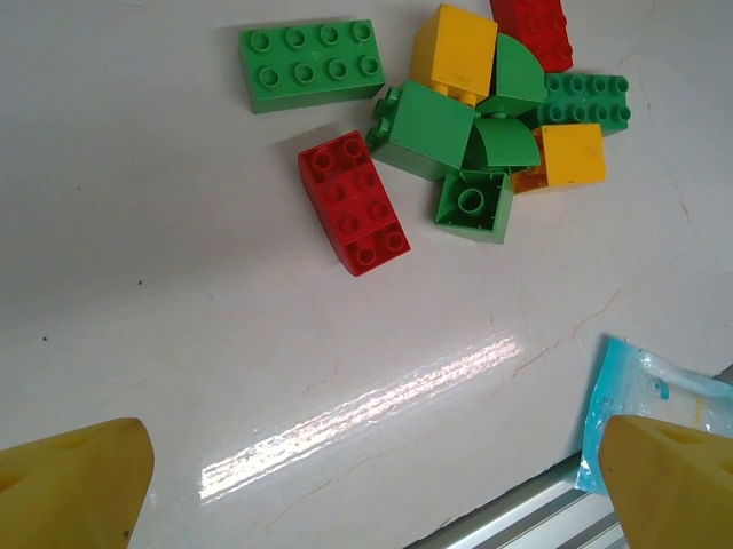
fingertip-to-red brick at [354, 201] displacement: left: 8 millimetres / up: 11 millimetres / forward: 136 millimetres
the green brick at [312, 64] z distance from camera: 205 millimetres
Cam-frame end effector up/down to face the green brick at [312, 64]: up
side shift to align with the green brick at [312, 64]: left: 28 millimetres
